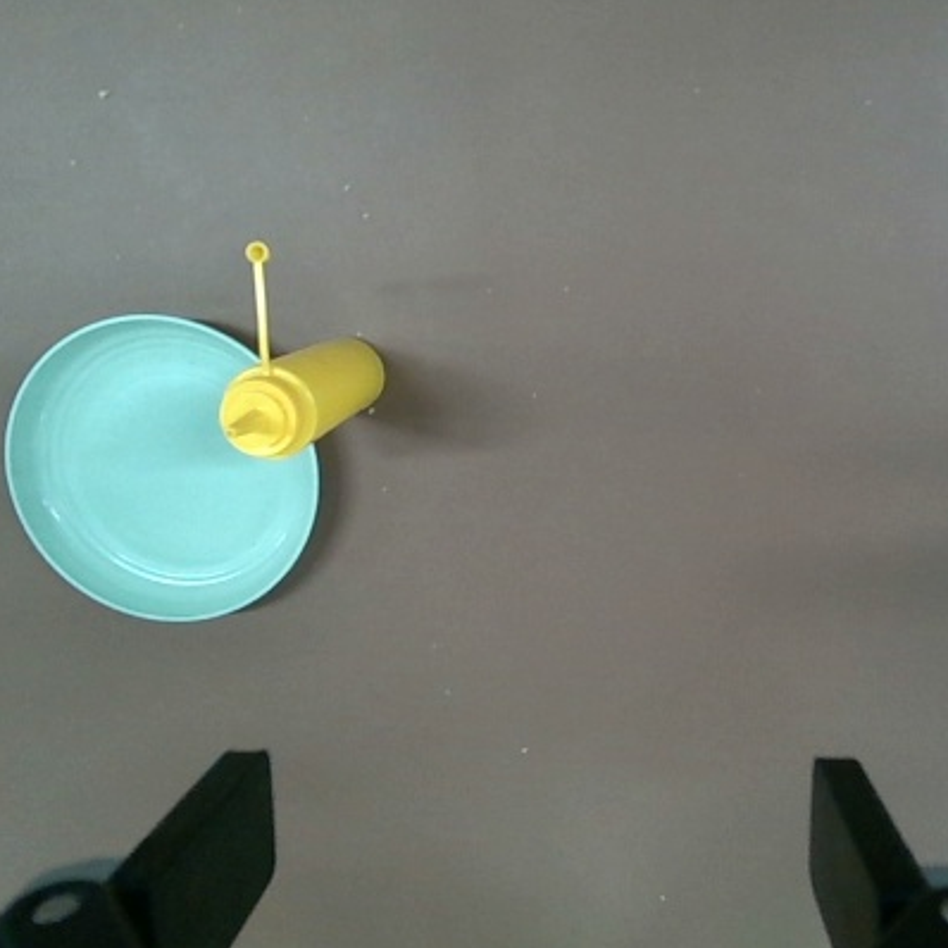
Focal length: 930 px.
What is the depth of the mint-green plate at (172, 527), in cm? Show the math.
True size ~ 19.8 cm
Edges: (71, 334), (242, 607)
Size in the image = sqrt((242 - 71)**2 + (607 - 334)**2) = 322 px
Distance from the camera = focal length * true size / size in the image = 930 * 19.8 / 322 = 57.2 cm
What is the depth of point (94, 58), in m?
0.553
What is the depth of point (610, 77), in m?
0.546
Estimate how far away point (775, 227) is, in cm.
56.0
